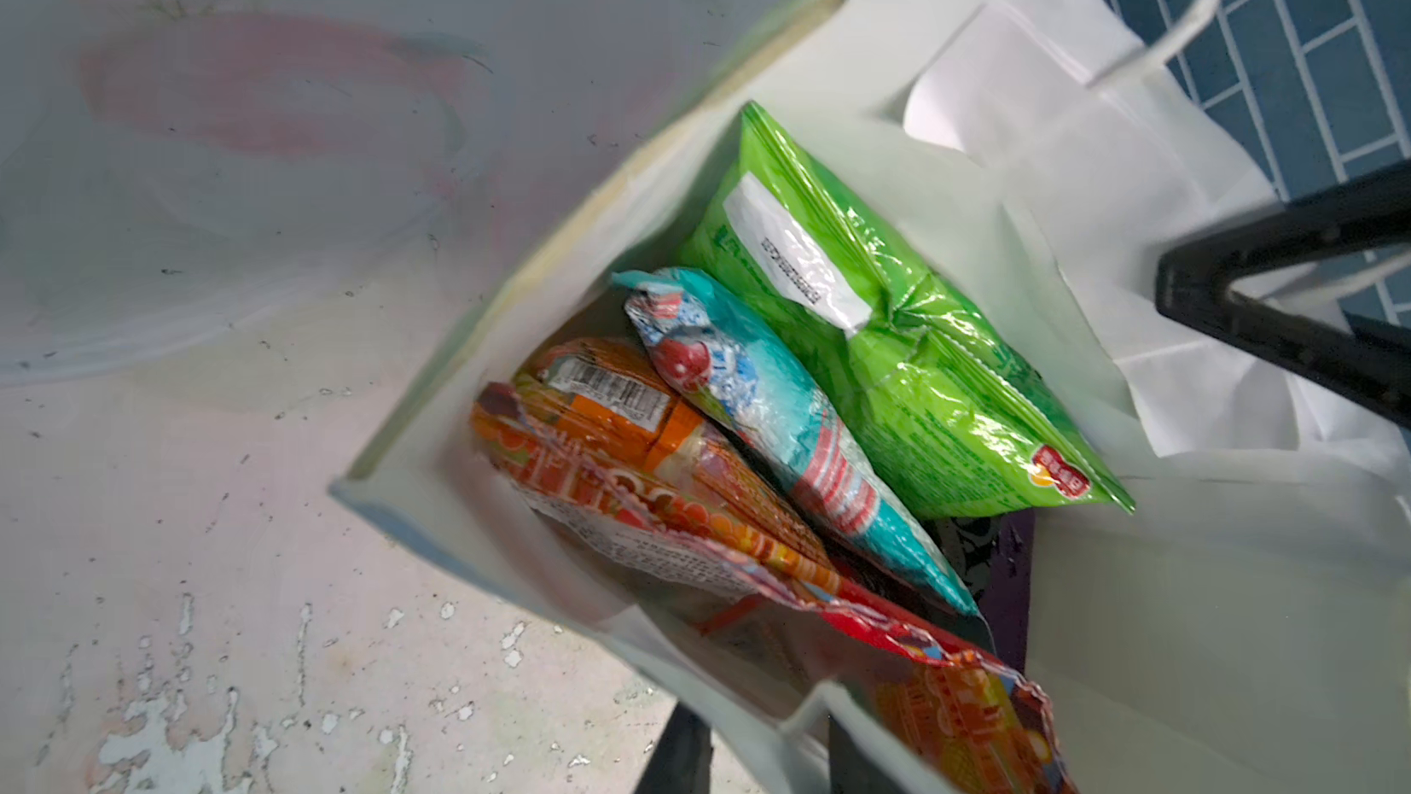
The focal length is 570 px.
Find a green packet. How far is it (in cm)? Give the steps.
Location: (973, 444)
Opposite edges: (725, 177), (1035, 506)
Span in pixels = sqrt((1035 - 725)^2 + (506 - 177)^2) = 452 px
True span ≈ 12.9 cm
Depth = focal length * true span / span in pixels = 570 * 12.9 / 452 = 16.3 cm
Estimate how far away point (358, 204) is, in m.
0.301
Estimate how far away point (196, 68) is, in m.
0.285
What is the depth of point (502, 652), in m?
0.296
